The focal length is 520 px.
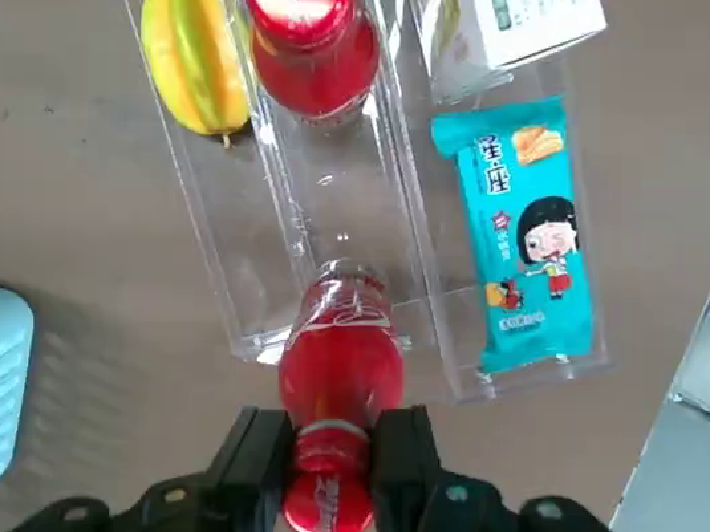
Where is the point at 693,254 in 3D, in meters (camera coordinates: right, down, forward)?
(0.281, -0.010, 0.417)

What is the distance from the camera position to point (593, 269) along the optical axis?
418 mm

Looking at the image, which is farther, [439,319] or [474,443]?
[474,443]

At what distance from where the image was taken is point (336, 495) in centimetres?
11.7

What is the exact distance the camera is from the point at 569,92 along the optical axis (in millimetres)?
391

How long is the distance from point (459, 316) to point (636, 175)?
18.0 centimetres

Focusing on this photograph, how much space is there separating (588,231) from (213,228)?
301mm

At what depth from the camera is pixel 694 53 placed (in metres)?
0.387

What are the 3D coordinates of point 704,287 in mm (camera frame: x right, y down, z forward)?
(294, 18, 422)

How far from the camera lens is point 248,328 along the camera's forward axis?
1.384 feet

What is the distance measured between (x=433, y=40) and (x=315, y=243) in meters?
0.226

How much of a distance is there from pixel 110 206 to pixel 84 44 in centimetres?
11.9

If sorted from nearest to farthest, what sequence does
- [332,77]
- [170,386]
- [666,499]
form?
[332,77], [170,386], [666,499]

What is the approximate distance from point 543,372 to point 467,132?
123 mm

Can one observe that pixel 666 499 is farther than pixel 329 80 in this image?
Yes

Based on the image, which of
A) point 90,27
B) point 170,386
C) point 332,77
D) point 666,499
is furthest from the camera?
point 666,499

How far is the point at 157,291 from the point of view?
41.5cm

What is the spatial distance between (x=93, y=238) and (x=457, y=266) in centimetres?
28.9

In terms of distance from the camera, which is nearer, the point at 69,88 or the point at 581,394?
the point at 69,88

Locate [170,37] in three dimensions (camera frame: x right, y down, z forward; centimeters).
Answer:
(-11.6, -14.4, 32.6)

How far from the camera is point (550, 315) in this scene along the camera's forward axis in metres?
0.229

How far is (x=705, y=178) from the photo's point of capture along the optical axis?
40.5 cm

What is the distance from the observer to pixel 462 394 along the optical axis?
0.813ft
